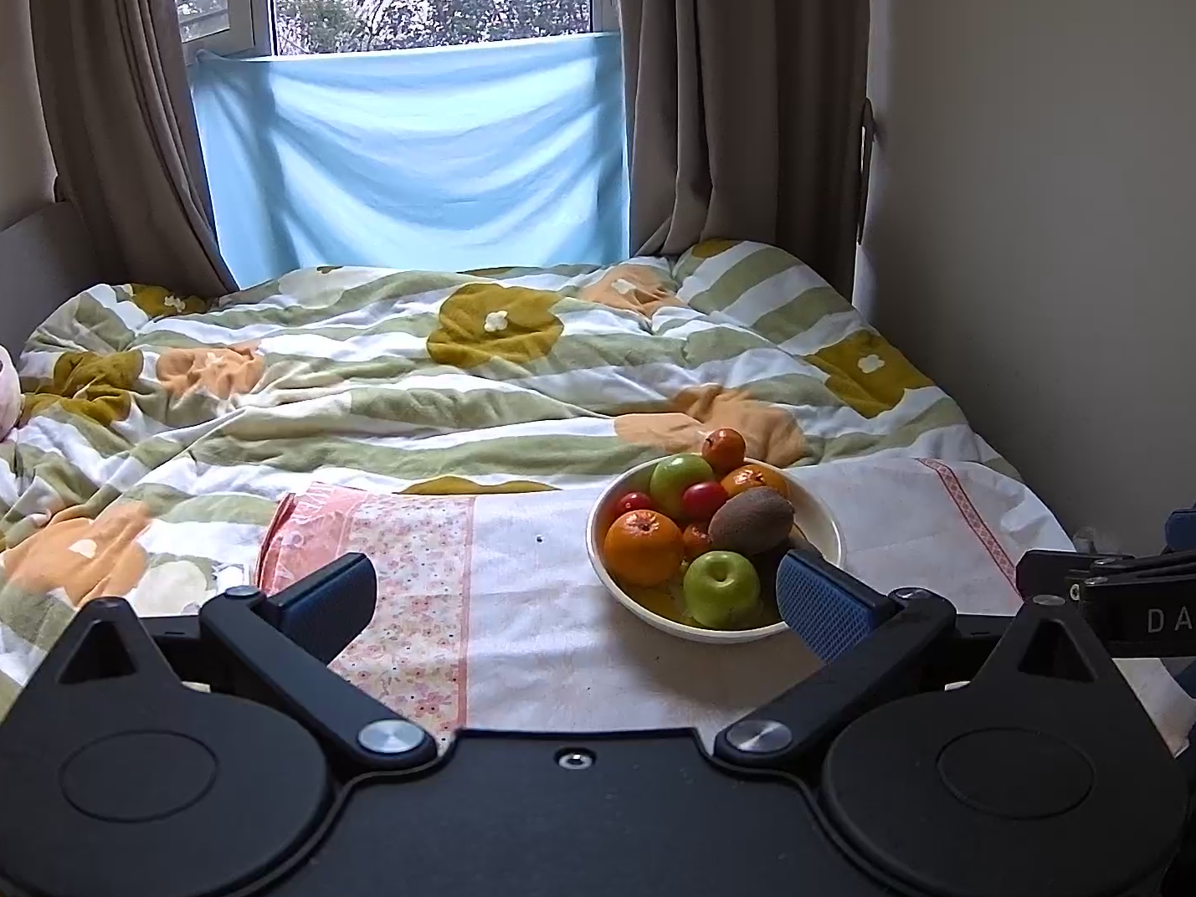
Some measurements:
Input: Could you work out how the bowl at pixel (815, 524) must move to reach the kiwi at pixel (754, 520), in terms of the camera's left/right, up/down and forward/back? [mm] Roughly is fine.
Output: left 71 mm, then up 15 mm, then back 61 mm
Input: Fingers open to 100 mm. Is the kiwi too wide for them? Reply YES or NO.
Output: NO
Input: How should the red tomato at pixel (703, 498) be displaced, using the camera's left/right, up/down and forward/back directions, so that it sits where the bowl at pixel (815, 524) is? [mm] Roughly is fine.
Output: right 99 mm, then down 26 mm, then forward 15 mm
